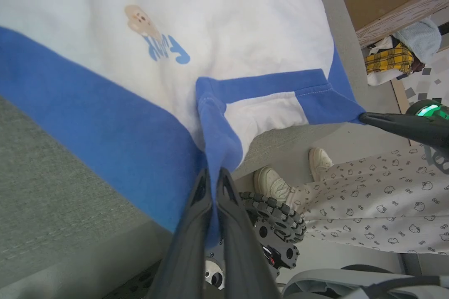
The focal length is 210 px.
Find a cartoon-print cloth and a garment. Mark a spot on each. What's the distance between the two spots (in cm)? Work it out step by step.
Cartoon-print cloth: at (384, 204), depth ≈ 42.0 cm
Garment: at (419, 35), depth ≈ 89.6 cm
Gap in the image plane ≈ 84.8 cm
Depth gap = 89.6 − 42.0 = 47.6 cm
Distance = √(gap in the image plane² + depth gap²) = √(84.8² + 47.6²) = 97.2 cm
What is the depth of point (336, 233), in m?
0.51
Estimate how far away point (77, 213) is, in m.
0.14
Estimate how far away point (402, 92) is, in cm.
142.5
